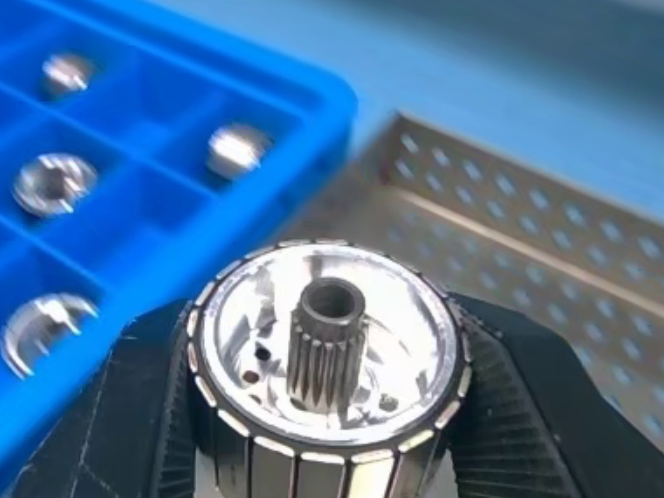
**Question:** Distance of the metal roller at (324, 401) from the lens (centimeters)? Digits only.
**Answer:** 8.0

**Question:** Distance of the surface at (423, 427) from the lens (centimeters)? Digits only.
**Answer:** 7.7

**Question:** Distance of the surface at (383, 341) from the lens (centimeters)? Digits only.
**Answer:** 8.6

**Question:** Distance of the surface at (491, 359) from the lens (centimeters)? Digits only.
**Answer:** 7.9

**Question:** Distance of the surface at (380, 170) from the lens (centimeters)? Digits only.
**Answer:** 33.3

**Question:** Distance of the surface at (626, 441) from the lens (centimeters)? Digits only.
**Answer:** 6.7

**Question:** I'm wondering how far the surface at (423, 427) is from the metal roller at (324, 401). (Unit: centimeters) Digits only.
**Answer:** 1.1

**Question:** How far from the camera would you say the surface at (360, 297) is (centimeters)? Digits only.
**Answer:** 7.9

